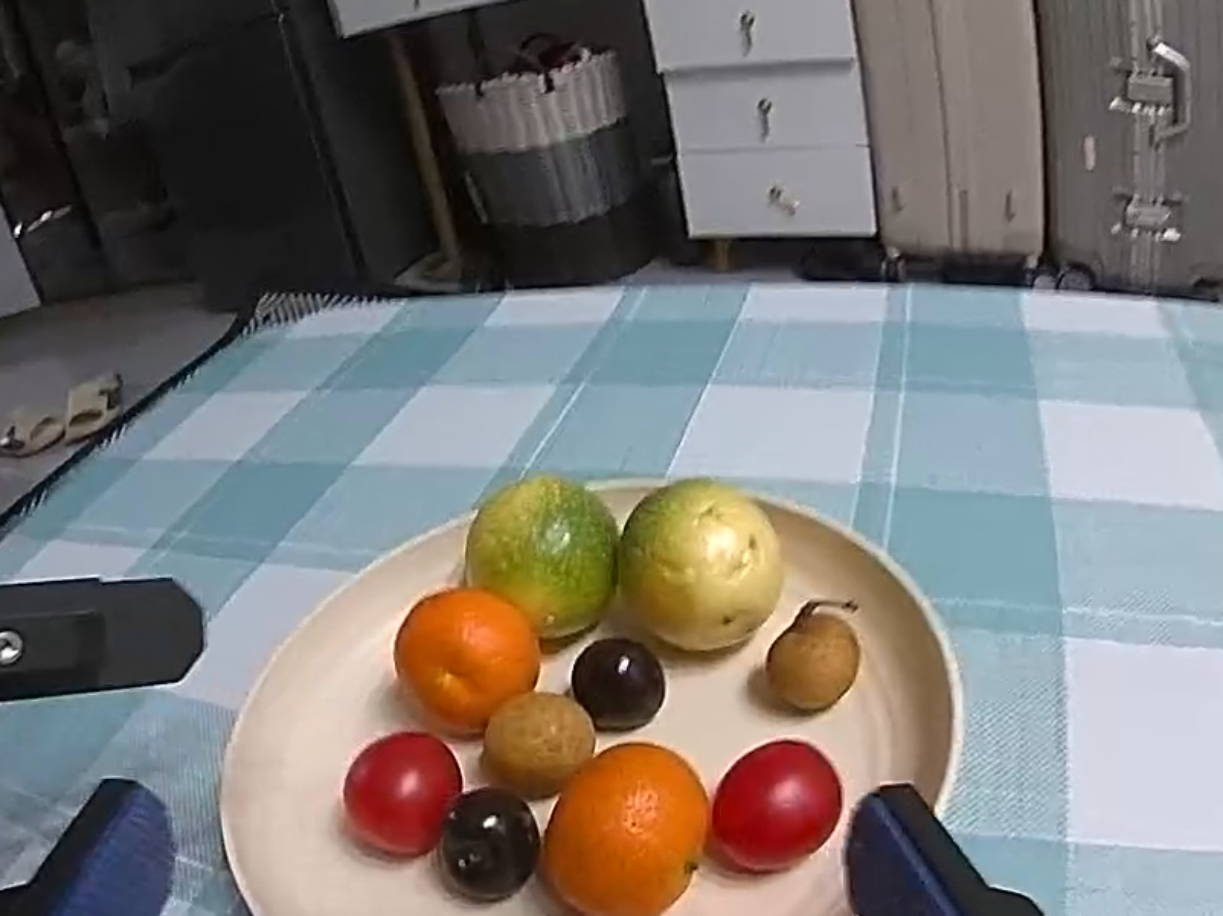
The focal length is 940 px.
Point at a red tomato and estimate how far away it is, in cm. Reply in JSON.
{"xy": [773, 810], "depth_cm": 18.5}
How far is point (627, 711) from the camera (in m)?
0.233
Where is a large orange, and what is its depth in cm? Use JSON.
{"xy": [621, 845], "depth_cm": 18.1}
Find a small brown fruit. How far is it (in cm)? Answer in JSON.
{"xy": [816, 659], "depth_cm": 21.9}
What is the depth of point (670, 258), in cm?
166.2
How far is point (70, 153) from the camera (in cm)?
196.1
